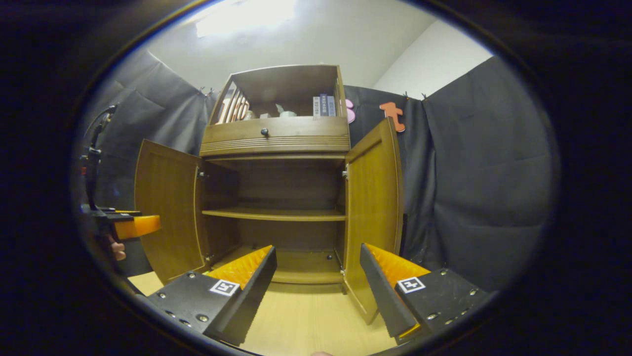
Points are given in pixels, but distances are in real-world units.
distance from the spot at pixel x=398, y=208 to the spot at pixel x=412, y=211 is roughly 0.877 metres
distance from the spot at pixel x=373, y=99 to the spot at pixel x=269, y=156 is roughly 1.028 metres
distance from the spot at pixel x=270, y=136 to the spot at pixel x=244, y=72 is roughly 0.549 metres
Depth comparison of the spot at pixel x=398, y=208 and the spot at pixel x=373, y=99: the farther is the spot at pixel x=373, y=99.
From the lens, the spot at pixel x=269, y=156 is about 0.499 metres away.
The depth of the spot at pixel x=270, y=136 is 0.490 metres.
